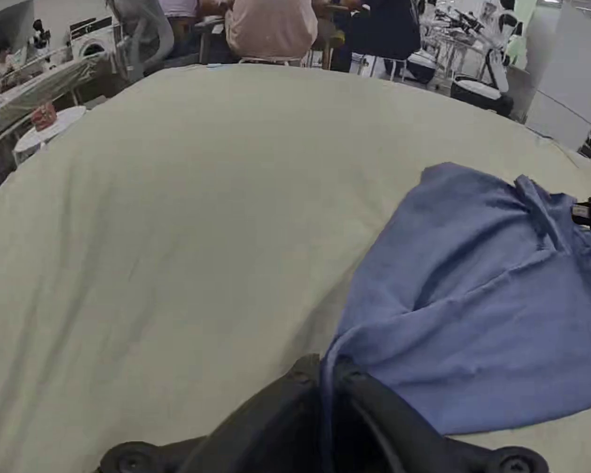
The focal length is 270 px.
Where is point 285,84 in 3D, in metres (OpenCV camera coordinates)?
(-0.034, -0.404, 0.644)

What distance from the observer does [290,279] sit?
8.98 inches

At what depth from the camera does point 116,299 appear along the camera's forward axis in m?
0.204

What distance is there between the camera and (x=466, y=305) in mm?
181

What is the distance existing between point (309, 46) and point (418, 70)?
104.02 inches

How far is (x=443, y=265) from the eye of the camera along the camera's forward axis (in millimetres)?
205

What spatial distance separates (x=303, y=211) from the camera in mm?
290

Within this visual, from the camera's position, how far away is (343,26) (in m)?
1.443

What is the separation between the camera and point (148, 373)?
0.537ft

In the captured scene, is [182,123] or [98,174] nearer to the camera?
[98,174]

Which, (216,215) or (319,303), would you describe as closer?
(319,303)

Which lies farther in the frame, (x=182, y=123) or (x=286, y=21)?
(x=286, y=21)

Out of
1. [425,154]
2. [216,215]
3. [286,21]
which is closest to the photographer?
[216,215]

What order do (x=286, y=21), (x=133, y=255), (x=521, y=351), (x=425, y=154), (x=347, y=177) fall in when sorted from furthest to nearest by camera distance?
(x=286, y=21) > (x=425, y=154) > (x=347, y=177) > (x=133, y=255) > (x=521, y=351)

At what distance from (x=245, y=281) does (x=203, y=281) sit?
37mm

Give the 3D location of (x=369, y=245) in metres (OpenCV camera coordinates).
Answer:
(0.073, 0.009, 0.259)

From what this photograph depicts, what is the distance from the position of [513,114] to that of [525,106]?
0.285 metres

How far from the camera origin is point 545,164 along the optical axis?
1.621 ft

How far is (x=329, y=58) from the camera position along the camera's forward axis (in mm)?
1559

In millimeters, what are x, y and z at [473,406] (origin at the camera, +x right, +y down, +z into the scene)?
(114, 113, 125)

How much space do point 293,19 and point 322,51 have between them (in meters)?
0.720

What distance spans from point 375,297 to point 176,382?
0.535 feet

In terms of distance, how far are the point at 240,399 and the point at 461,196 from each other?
13.25 inches
